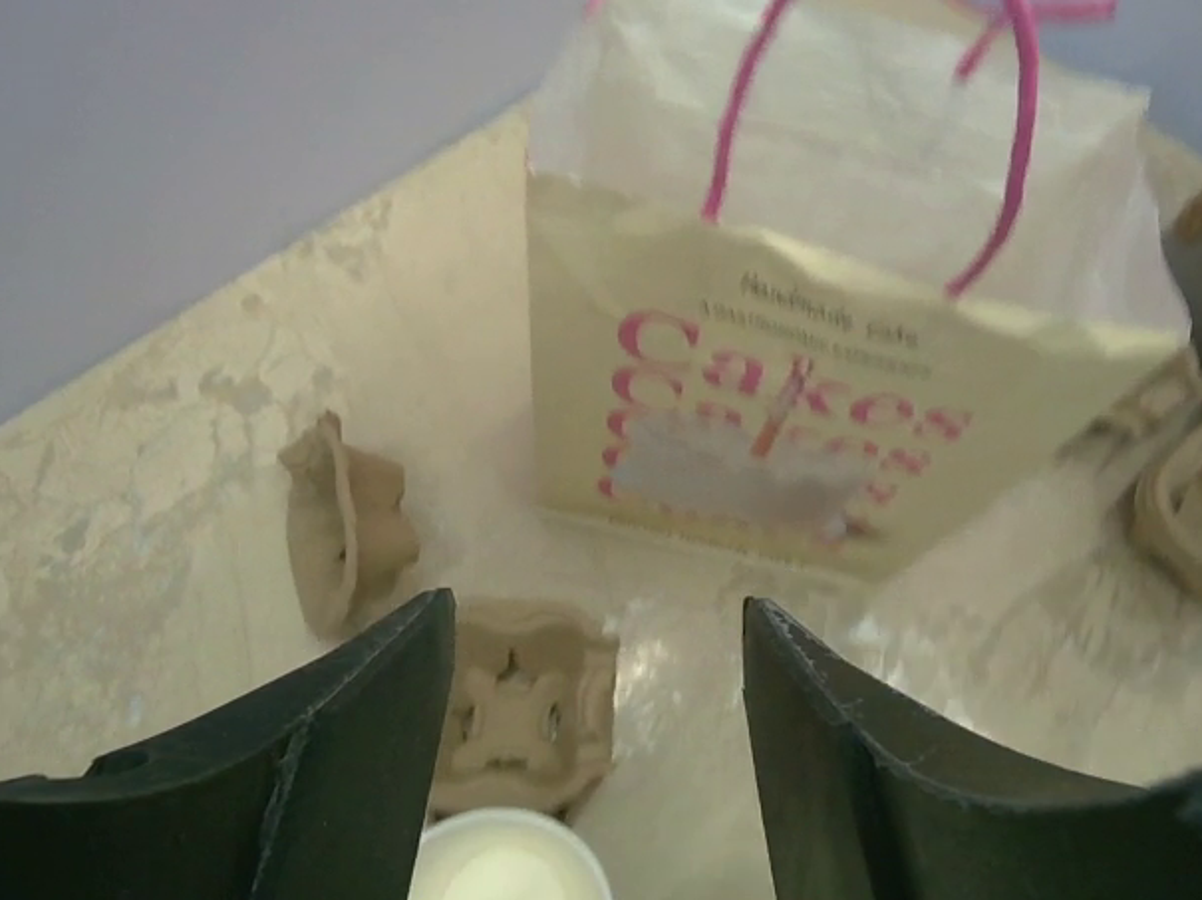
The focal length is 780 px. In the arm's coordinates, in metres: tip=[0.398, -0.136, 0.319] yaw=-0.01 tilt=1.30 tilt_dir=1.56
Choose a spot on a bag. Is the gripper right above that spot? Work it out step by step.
Bag: pixel (769, 372)
Spot straight below the gripper: (598, 760)
Offset right in the picture ≈ 0.060 m
Offset up in the picture ≈ 0.118 m
Picture right, in the arm's axes = (cos(yaw), sin(yaw)) = (cos(-0.01), sin(-0.01)) = (1.000, -0.010)
Picture up, in the arm's axes = (-sin(yaw), cos(yaw)) = (0.010, 1.000)
Move = offset right × picture right + offset up × picture up = 0.060 × (1.000, -0.010) + 0.118 × (0.010, 1.000) = (0.061, 0.117) m
Target = tip + move = (0.398, -0.136) + (0.061, 0.117) = (0.459, -0.019) m
Length of the move = √(0.061² + 0.117²) = 0.132 m
Lined up (within 0.02 m)? 0.132 ≥ 0.02, so no
